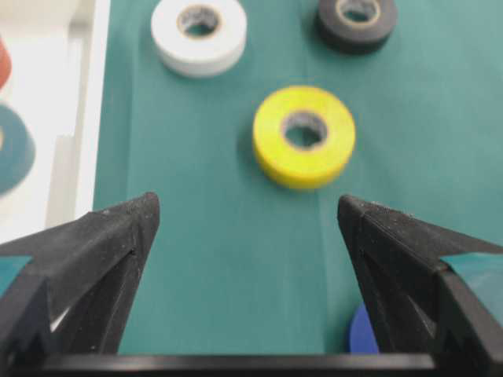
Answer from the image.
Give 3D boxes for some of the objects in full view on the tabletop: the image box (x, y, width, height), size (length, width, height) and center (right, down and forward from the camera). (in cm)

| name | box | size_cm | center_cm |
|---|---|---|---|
| yellow tape roll | [253, 86, 103, 104] | [7.7, 7.2, 1.9] | [3.7, -3.7, 36.9] |

